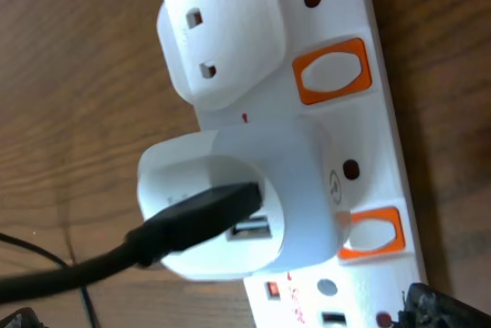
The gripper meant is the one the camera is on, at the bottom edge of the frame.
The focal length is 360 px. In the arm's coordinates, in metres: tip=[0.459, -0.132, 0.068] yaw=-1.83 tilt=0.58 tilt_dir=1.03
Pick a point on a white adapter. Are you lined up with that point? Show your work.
White adapter: pixel (213, 78)
Spot straight below the gripper: (301, 235)
Offset right in the image ≈ -0.026 m
Offset up in the image ≈ 0.064 m
Image right, in the arm's axes = (cos(yaw), sin(yaw)) = (cos(-1.83), sin(-1.83)) = (-0.256, -0.967)
Image up, in the arm's axes = (-sin(yaw), cos(yaw)) = (0.967, -0.256)
Move = offset right * image right + offset up * image up = -0.026 * (-0.256, -0.967) + 0.064 * (0.967, -0.256) = (0.069, 0.009) m
Target = tip + move = (0.459, -0.132) + (0.069, 0.009) = (0.528, -0.123) m
Length of the move = sqrt(0.069^2 + 0.009^2) = 0.070 m
Lined up (within 0.02 m)? 0.070 >= 0.02, so no
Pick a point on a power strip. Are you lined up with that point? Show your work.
Power strip: pixel (326, 306)
Spot straight below the gripper: (301, 235)
Offset right in the image ≈ 0.019 m
Offset up in the image ≈ -0.016 m
Image right, in the arm's axes = (cos(yaw), sin(yaw)) = (cos(-1.83), sin(-1.83)) = (-0.256, -0.967)
Image up, in the arm's axes = (-sin(yaw), cos(yaw)) = (0.967, -0.256)
Move = offset right * image right + offset up * image up = 0.019 * (-0.256, -0.967) + (-0.016) * (0.967, -0.256) = (-0.020, -0.014) m
Target = tip + move = (0.459, -0.132) + (-0.020, -0.014) = (0.439, -0.146) m
Length of the move = sqrt((-0.020)^2 + (-0.014)^2) = 0.024 m
Lined up (within 0.02 m)? 0.024 >= 0.02, so no
